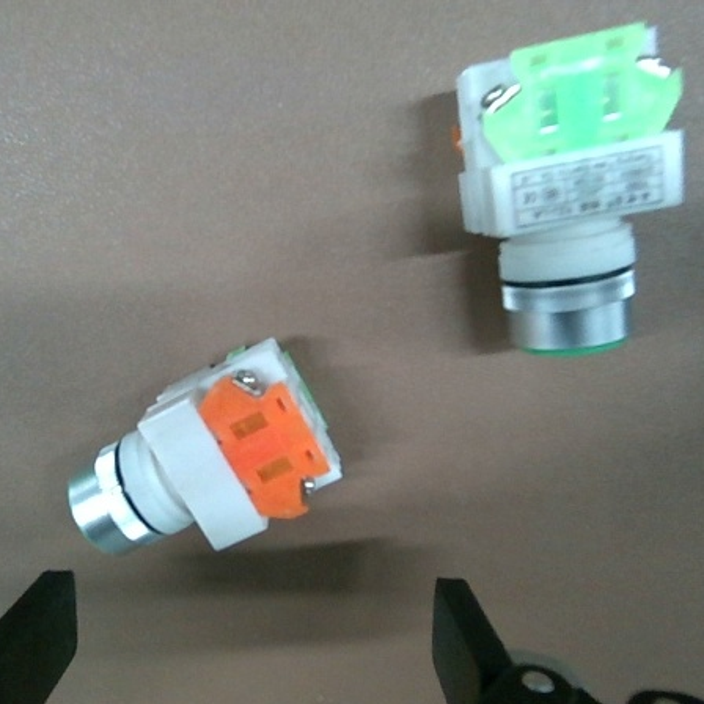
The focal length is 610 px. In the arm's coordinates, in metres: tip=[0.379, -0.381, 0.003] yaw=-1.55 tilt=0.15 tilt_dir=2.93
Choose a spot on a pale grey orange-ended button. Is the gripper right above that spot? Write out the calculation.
Pale grey orange-ended button: pixel (206, 470)
Spot straight below the gripper: (261, 582)
Gap right in the image ≈ -0.008 m
Gap up in the image ≈ 0.048 m
Image right, in the arm's axes = (cos(yaw), sin(yaw)) = (cos(-1.55), sin(-1.55)) = (0.021, -1.000)
Image up, in the arm's axes = (-sin(yaw), cos(yaw)) = (1.000, 0.021)
Move = gap right × image right + gap up × image up = -0.008 × (0.021, -1.000) + 0.048 × (1.000, 0.021) = (0.048, 0.009) m
Goal = tip + move = (0.379, -0.381) + (0.048, 0.009) = (0.427, -0.372) m
Distance to move = √(0.048² + 0.009²) = 0.049 m
Lined up (within 0.02 m)? 0.049 ≥ 0.02, so no
